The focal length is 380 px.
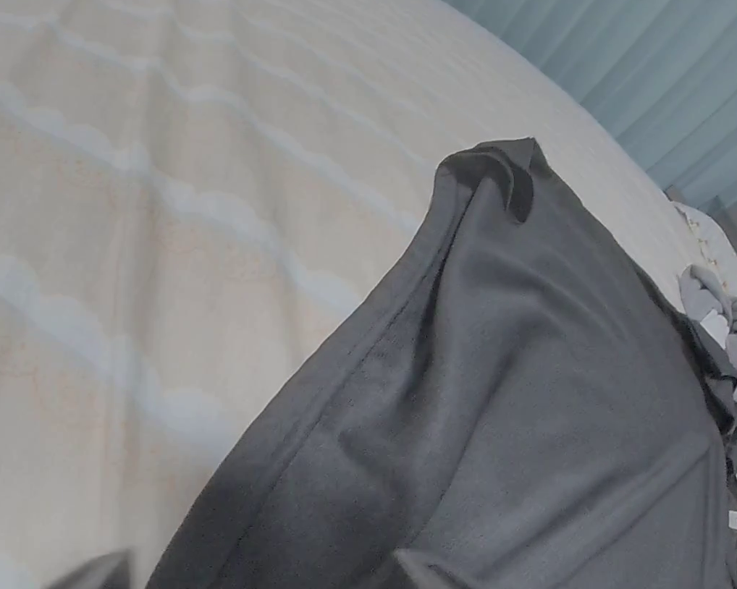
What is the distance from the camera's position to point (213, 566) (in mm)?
77

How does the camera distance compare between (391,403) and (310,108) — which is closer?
(391,403)

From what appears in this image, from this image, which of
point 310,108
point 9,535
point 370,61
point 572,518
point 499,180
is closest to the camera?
point 9,535

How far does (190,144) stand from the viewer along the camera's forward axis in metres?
0.159

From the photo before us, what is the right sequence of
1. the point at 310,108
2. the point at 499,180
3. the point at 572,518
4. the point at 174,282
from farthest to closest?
the point at 499,180
the point at 310,108
the point at 572,518
the point at 174,282

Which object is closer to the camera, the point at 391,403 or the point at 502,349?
the point at 391,403

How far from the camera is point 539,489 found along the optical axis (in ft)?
0.506

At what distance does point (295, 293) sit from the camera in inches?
5.60

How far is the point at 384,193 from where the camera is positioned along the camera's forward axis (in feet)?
0.702

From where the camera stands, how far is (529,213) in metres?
0.296

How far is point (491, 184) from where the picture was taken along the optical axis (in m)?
0.256

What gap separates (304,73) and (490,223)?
0.163 meters

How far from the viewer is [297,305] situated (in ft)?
0.459

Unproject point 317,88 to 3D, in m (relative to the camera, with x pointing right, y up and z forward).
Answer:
(-0.028, 0.144, 0.252)

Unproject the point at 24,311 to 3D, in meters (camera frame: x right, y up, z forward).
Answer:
(-0.104, 0.000, 0.085)

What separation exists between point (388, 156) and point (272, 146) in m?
0.081

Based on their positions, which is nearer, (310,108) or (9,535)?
(9,535)

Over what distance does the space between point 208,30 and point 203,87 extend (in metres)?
0.092

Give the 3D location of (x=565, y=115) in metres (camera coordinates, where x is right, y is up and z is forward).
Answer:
(0.416, 0.373, 0.752)

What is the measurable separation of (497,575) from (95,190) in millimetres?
216

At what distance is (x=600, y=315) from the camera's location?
0.280 metres

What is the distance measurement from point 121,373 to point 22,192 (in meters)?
0.088

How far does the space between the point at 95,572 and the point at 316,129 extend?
0.762 ft
